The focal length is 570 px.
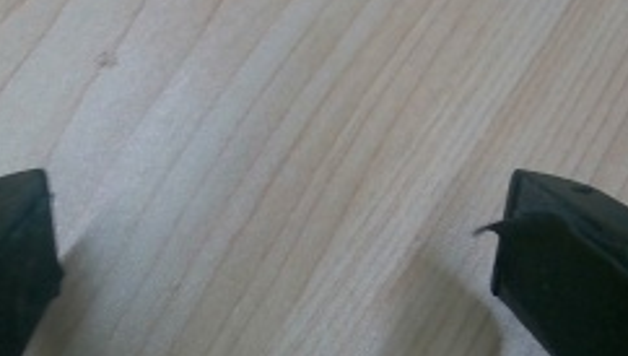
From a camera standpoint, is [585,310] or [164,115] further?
[164,115]

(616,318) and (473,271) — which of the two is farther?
(473,271)

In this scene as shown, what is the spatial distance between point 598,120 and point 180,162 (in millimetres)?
92

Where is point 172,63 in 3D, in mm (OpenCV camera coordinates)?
(-31, -25, 121)

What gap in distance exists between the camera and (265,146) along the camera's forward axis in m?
0.12

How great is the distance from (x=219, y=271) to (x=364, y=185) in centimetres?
3.4

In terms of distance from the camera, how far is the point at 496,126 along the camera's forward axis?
0.420ft

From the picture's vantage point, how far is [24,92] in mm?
111

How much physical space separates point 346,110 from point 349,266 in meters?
0.04

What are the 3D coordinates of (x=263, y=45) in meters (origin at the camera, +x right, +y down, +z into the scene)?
(-0.012, -0.029, 0.127)

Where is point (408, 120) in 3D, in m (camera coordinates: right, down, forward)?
(0.019, -0.012, 0.125)

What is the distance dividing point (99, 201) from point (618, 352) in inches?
3.36

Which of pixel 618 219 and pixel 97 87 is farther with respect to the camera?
pixel 97 87

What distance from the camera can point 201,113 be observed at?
116 millimetres

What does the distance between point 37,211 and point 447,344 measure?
0.07 meters

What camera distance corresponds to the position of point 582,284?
80mm

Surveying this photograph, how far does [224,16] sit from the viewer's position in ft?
0.42

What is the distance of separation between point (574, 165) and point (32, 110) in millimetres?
113

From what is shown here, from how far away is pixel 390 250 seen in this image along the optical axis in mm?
109

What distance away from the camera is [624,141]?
0.434 feet

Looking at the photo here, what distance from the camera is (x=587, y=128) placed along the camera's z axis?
13.2cm
